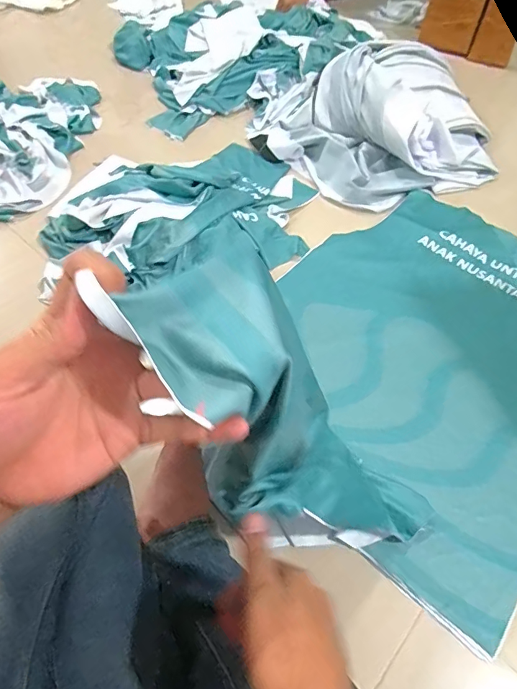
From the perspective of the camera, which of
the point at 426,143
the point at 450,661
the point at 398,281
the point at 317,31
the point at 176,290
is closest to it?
the point at 176,290

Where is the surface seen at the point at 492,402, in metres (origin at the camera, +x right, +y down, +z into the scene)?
(0.379, 0.094, 0.747)

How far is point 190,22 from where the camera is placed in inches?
49.81

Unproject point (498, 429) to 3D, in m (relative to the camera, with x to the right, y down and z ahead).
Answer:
(0.371, 0.131, 0.712)

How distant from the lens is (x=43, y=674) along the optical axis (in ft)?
1.311

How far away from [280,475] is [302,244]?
2.002 feet

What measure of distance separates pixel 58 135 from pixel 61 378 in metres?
1.009

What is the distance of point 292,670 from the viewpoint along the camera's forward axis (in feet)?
0.957

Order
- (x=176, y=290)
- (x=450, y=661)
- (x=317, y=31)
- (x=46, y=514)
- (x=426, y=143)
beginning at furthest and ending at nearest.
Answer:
(x=317, y=31) > (x=426, y=143) > (x=450, y=661) > (x=46, y=514) > (x=176, y=290)

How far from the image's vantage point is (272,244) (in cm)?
90.2

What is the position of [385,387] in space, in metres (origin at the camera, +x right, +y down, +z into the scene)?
(0.205, 0.069, 0.746)

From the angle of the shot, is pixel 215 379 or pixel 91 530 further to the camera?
pixel 91 530

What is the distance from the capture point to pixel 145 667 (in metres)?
0.459

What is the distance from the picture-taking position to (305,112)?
1.159 metres

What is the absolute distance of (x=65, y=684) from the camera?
410 mm

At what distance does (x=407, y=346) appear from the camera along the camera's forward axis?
0.804m

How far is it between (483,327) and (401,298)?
0.511 ft

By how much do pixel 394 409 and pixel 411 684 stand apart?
13.70 inches

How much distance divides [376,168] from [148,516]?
2.982 ft

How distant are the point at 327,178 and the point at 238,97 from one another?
1.201 feet

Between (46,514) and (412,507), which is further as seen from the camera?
(412,507)

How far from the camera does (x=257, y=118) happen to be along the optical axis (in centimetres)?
117.1

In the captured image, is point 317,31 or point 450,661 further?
point 317,31
